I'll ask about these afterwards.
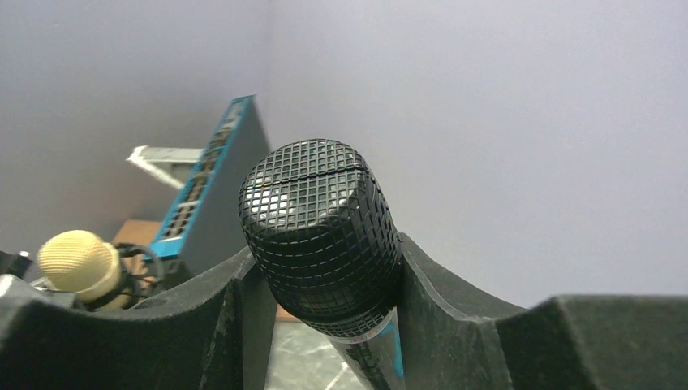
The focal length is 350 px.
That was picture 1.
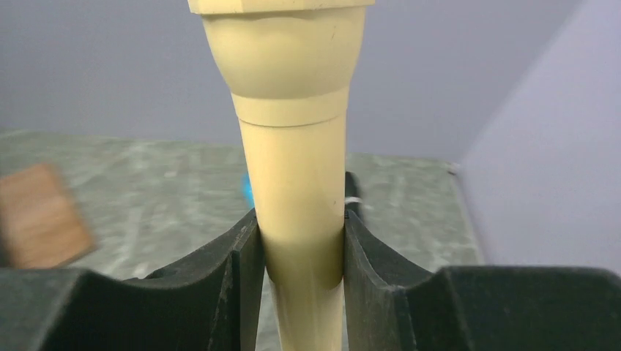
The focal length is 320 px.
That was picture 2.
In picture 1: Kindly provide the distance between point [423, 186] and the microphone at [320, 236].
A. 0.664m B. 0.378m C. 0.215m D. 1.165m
A
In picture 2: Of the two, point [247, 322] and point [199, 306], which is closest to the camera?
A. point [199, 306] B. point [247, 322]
A
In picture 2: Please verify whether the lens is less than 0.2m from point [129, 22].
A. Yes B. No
B
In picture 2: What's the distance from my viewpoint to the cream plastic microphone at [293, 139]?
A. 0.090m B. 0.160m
A
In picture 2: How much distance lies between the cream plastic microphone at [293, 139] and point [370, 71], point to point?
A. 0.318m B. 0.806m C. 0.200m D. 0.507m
D
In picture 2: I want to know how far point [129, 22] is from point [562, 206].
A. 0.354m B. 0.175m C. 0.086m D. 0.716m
D
